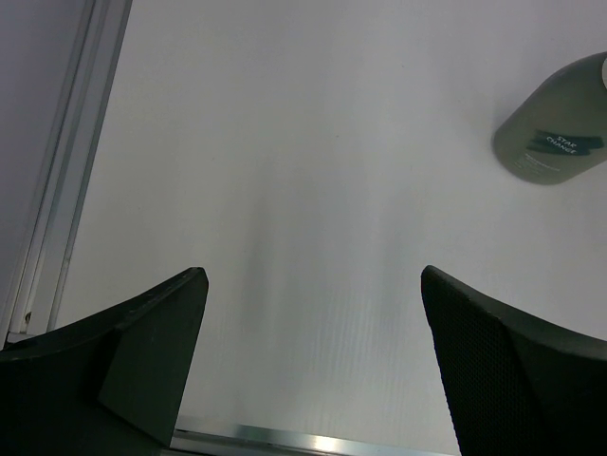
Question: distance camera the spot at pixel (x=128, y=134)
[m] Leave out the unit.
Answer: 0.412

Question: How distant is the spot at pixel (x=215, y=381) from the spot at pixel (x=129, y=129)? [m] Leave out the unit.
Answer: 0.287

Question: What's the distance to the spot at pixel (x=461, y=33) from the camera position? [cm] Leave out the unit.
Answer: 41.5

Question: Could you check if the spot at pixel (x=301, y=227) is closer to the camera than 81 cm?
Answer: yes

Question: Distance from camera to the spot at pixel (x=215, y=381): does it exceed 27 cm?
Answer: yes

